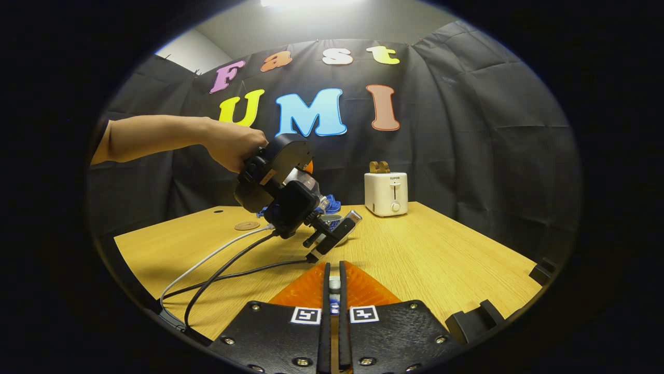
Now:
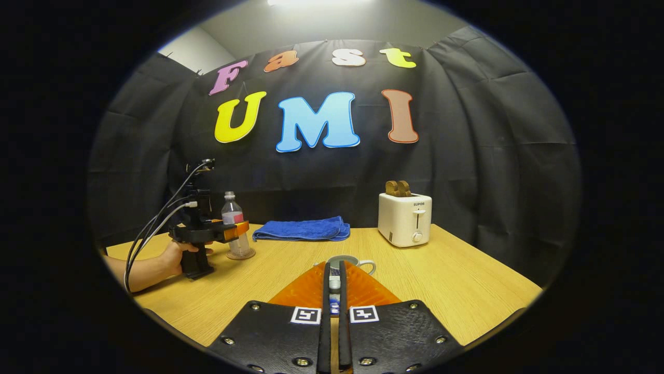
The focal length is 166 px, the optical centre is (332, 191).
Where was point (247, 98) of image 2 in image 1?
[246, 96]
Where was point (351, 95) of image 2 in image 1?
[339, 91]
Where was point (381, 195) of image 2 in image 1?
[365, 174]
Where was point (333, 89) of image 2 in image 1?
[323, 85]
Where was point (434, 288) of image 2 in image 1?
[408, 242]
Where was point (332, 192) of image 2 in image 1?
[324, 174]
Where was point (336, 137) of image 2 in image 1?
[326, 127]
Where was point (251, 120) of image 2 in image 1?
[251, 115]
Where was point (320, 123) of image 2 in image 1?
[312, 116]
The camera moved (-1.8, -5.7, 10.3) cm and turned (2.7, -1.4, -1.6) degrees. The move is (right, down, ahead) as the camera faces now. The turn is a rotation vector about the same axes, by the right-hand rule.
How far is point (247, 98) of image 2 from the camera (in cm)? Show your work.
Same point in image 1: (246, 96)
Lens distortion: too large to triangulate
Depth ≈ 64.4 cm
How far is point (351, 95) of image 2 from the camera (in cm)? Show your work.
Same point in image 1: (339, 91)
Lens distortion: too large to triangulate
Depth ≈ 62.8 cm
